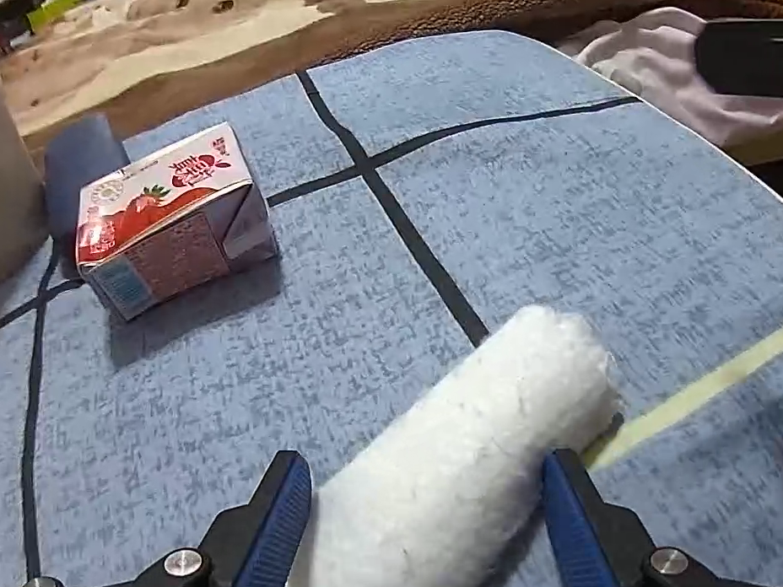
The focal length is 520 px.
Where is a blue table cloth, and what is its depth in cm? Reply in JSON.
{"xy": [520, 242], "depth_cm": 18.2}
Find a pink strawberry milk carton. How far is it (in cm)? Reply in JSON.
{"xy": [175, 225], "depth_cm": 15.9}
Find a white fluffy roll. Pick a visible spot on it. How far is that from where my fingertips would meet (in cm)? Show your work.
Where the fingertips would meet: pixel (430, 462), depth ~ 13.1 cm
White fluffy roll: pixel (461, 487), depth ~ 10.5 cm
Forward = object depth - fingertip depth = 10.5 - 13.1 = -2.6 cm
Right of the fingertips ~ 0.7 cm
Down from the fingertips ~ -0.1 cm
Distance = sqrt(forward**2 + right**2 + down**2) = sqrt((-2.6)**2 + 0.7**2 + (-0.1)**2) = 2.7 cm
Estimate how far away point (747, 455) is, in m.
0.123
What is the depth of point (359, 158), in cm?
22.6
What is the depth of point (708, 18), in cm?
50.7
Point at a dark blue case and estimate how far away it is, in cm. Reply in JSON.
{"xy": [78, 166], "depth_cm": 22.2}
